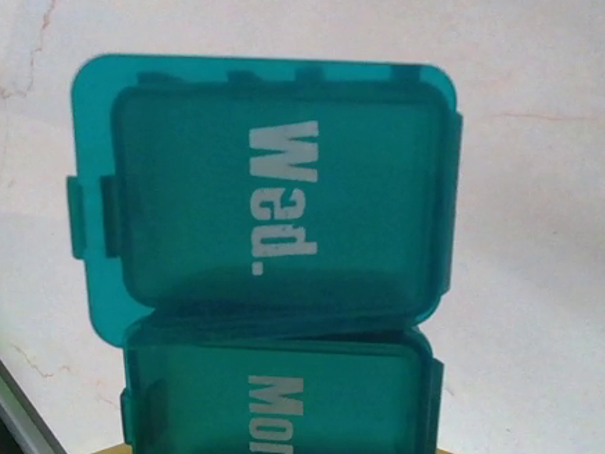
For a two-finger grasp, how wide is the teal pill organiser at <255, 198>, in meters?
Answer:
Around 0.031 m across.
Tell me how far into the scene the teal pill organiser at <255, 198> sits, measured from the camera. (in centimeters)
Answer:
Close to 6.1 cm.
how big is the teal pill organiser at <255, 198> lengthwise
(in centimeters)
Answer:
Around 4.4 cm long.
